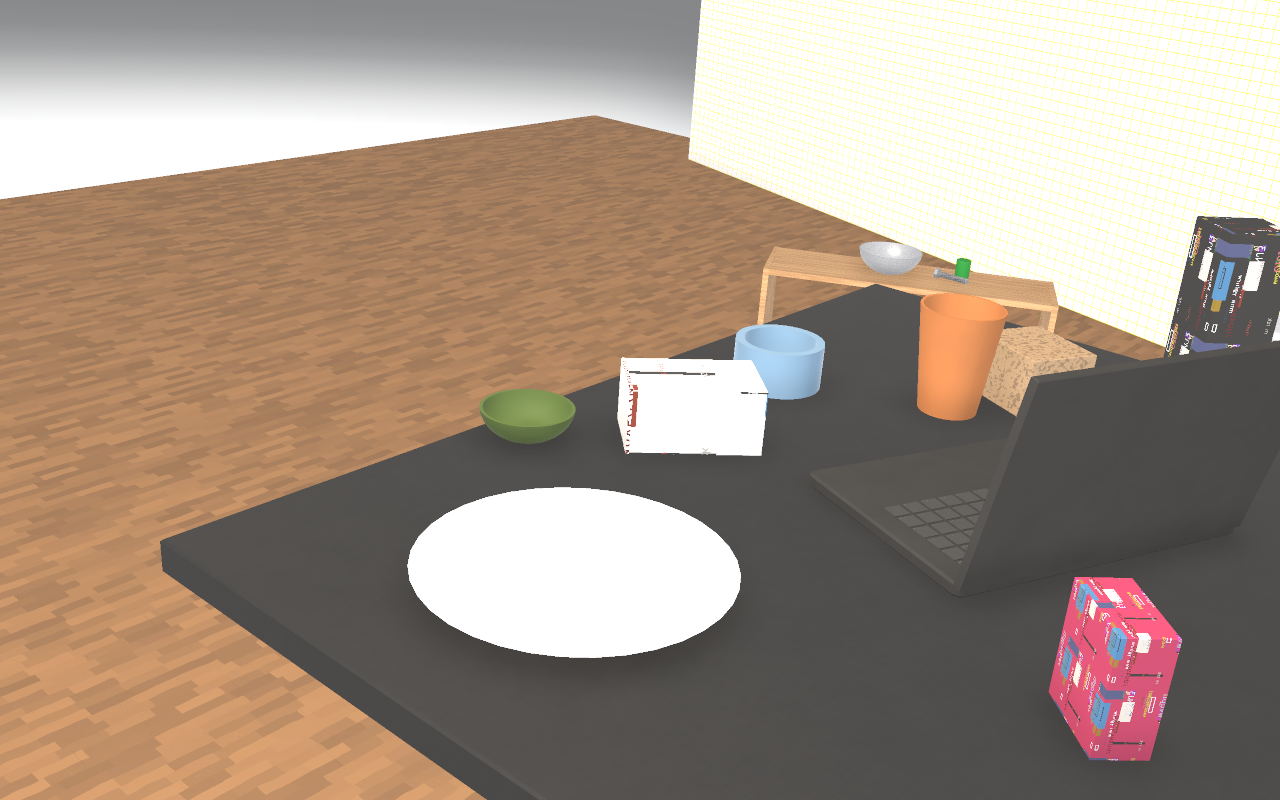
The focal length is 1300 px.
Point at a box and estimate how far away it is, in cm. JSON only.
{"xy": [1113, 668], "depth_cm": 78.6}
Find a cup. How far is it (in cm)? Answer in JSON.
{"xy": [956, 352], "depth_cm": 127.0}
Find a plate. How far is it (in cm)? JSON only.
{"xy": [574, 572], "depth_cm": 97.4}
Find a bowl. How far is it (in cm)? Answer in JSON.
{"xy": [527, 414], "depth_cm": 123.0}
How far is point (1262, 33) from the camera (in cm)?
386.8
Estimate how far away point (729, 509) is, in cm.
109.5
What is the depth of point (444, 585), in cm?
92.9
